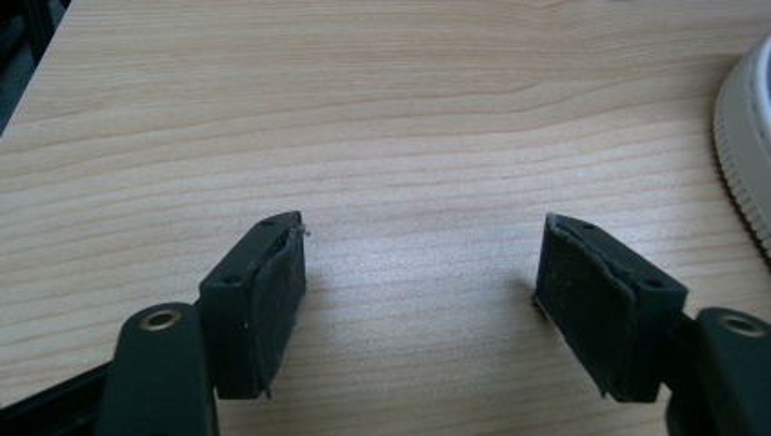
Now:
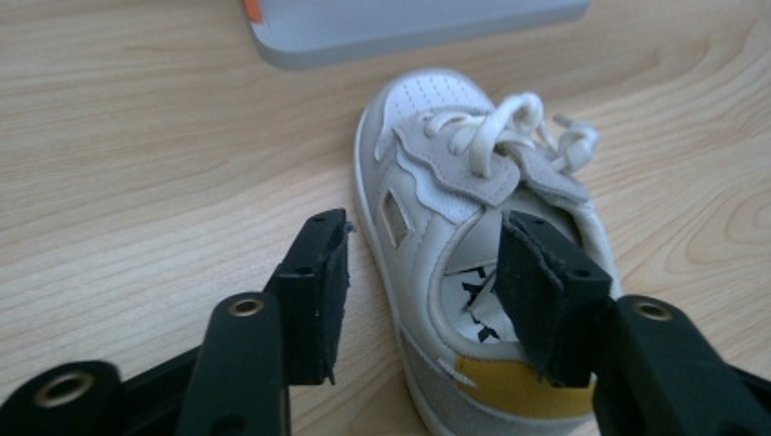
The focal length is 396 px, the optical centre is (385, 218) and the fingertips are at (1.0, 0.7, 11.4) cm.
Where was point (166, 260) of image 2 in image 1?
[462, 183]
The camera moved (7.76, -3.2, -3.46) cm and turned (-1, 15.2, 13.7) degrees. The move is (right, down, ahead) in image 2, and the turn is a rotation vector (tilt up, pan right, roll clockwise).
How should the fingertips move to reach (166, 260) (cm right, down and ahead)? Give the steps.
Same point in image 1: (462, 183)
Lens distortion: small
Corrected for the turn = (462, 183) rotated by (1, -15.2, -13.7) degrees = (346, 172)
Disparity in x = 346 - 166 = 180 px
Pixels from centre = 346 - 385 = -39 px
Depth = (focal length × move right - pixels from centre × move ahead) / disparity = (396 × 7.76 - (-39) × (-3.46)) / 180 = (3072.96 - 134.94) / 180 = 2938.02 / 180 = 16.3 cm
Right of the camera = (x - centre x) × depth / focal length = (166 - 385) × 16.3 / 396 = -9.0 cm
Down from the camera = (y - centre y) × depth / focal length = (260 - 218) × 16.3 / 396 = 1.7 cm
From the fingertips = (right, down, depth) - fingertips = (-9.0, 1.7, 16.3) - (1.0, 0.7, 11.4) = (-10.0, 1.0, 4.9) cm
Between the fingers? no
